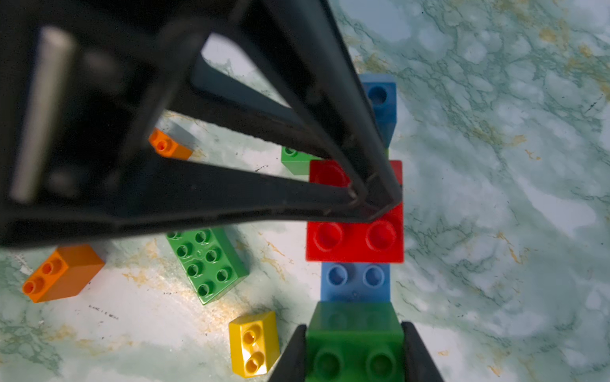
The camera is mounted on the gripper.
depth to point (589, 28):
20.3 cm
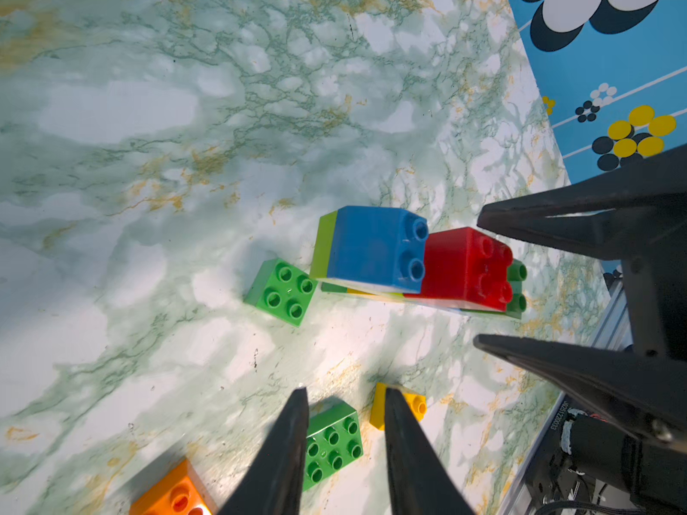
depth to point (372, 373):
25.7 cm
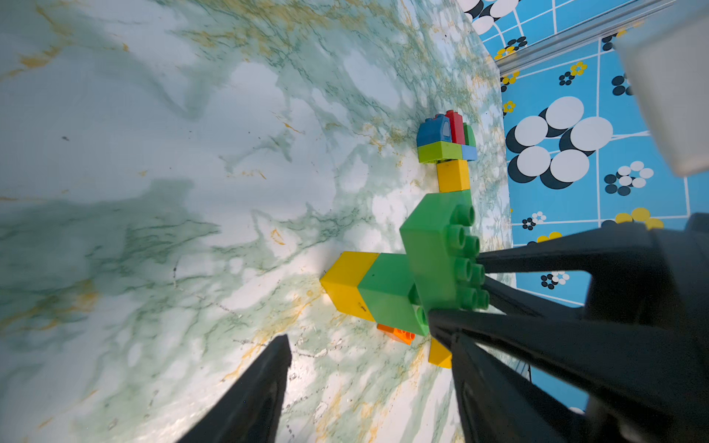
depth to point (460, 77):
43.9 cm
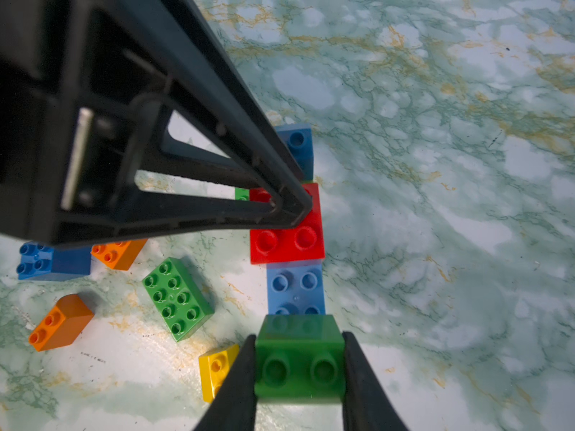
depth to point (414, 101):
26.1 cm
